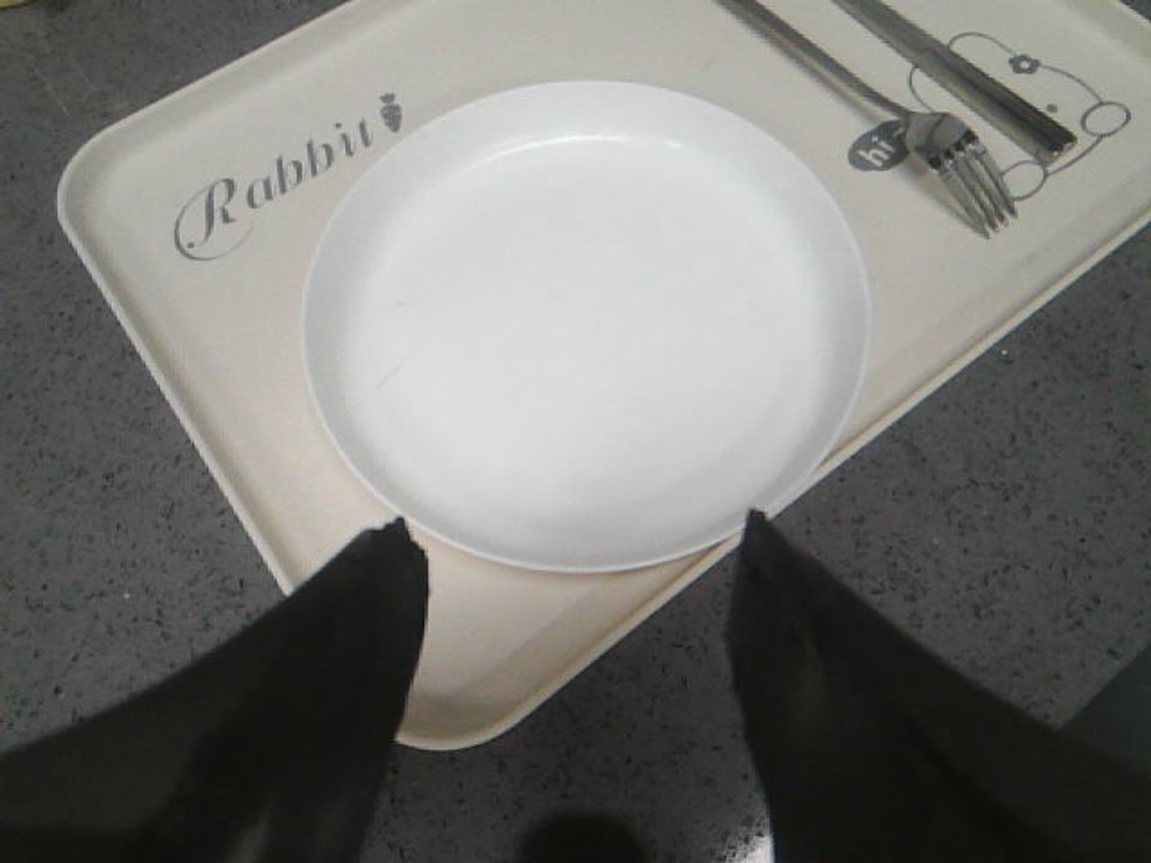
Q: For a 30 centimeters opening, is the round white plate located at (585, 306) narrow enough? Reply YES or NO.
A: YES
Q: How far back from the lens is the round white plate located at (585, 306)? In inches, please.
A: Approximately 12.0 inches.
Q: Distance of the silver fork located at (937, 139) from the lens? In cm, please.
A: Roughly 32.4 centimeters.
